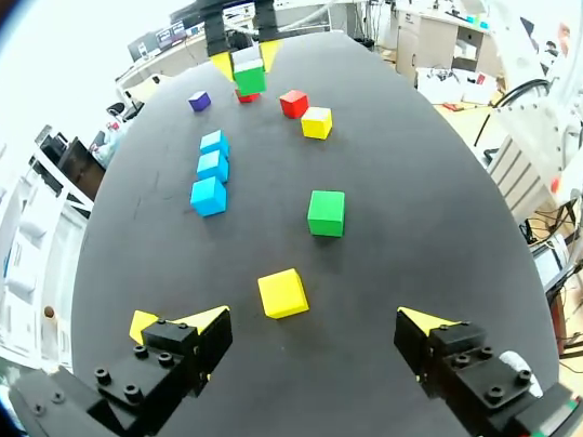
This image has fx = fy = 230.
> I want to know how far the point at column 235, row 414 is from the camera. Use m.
Close to 0.140 m.
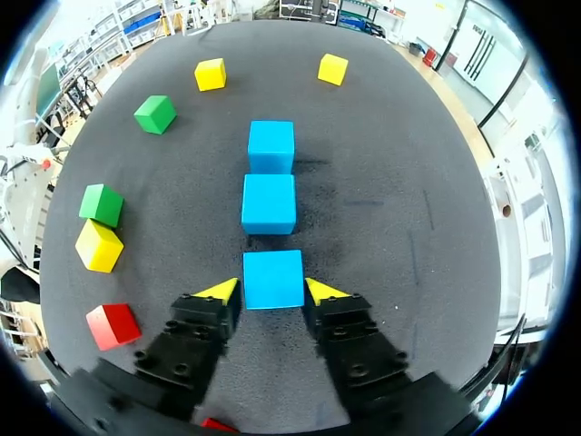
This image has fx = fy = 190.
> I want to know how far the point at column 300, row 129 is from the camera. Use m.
Close to 0.163 m.
